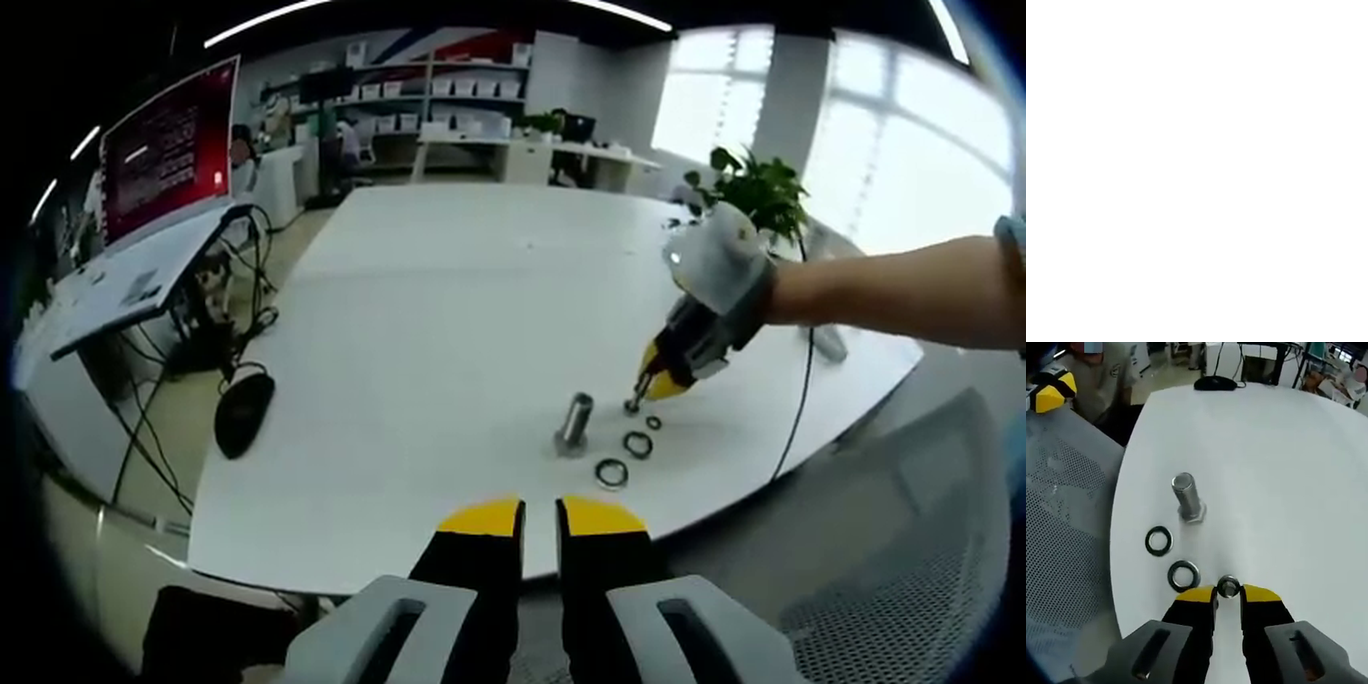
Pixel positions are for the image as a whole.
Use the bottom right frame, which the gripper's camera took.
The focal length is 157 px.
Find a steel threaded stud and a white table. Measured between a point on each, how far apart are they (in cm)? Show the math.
Steel threaded stud: pixel (1187, 496), depth ≈ 13.2 cm
White table: pixel (1292, 488), depth ≈ 20.3 cm
Gap across the image ≈ 13.3 cm
Depth gap = 20.3 − 13.2 = 7.1 cm
Straight-line distance = √(gap across the image² + depth gap²) = √(13.3² + 7.1²) = 15.1 cm
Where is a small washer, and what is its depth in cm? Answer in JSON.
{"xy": [1228, 586], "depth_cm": 12.4}
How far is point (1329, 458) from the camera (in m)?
0.232
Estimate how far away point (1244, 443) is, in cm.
23.0
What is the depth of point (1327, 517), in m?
0.190
